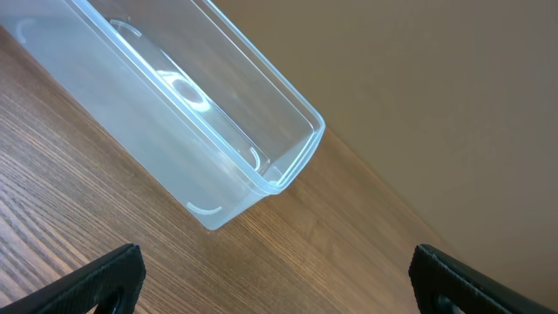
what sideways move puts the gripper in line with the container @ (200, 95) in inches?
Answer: 4.3 inches to the left
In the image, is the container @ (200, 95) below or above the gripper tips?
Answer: Above
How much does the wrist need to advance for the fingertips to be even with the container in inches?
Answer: Approx. 12.5 inches
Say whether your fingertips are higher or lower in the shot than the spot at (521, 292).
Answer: Higher
